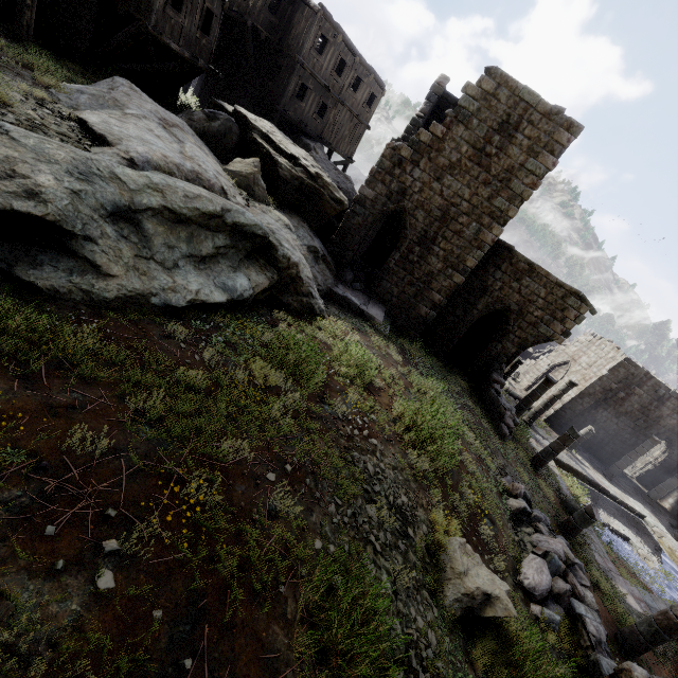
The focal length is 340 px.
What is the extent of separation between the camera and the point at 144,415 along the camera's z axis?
414 centimetres

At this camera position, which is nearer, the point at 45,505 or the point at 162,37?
the point at 45,505

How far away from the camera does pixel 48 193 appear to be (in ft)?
16.0

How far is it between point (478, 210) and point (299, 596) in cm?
1467

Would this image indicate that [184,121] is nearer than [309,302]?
No

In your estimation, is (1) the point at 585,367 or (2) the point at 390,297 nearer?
(2) the point at 390,297

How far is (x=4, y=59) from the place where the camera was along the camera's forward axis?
28.6 ft

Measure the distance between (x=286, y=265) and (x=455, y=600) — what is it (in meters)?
8.74

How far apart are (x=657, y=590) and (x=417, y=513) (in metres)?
16.4

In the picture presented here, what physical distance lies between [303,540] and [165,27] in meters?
18.5

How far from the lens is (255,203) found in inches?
453

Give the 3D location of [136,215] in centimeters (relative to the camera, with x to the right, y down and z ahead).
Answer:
(-375, -228, 626)

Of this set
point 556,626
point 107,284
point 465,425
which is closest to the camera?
point 107,284

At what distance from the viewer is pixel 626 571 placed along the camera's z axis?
13281mm

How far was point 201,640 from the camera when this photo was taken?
2.83 meters

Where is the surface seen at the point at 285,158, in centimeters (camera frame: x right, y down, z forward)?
(-222, -749, 1406)

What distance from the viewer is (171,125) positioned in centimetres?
1031

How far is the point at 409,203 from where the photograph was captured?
14547 mm

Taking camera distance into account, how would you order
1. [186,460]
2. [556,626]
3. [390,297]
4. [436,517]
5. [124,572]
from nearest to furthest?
[124,572], [186,460], [436,517], [556,626], [390,297]

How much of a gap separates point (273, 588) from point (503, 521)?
25.1 feet

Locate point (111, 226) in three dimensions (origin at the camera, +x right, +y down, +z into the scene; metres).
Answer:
(-3.93, -1.95, 5.86)

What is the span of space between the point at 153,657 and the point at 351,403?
540 cm

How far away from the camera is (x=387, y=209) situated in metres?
14.8
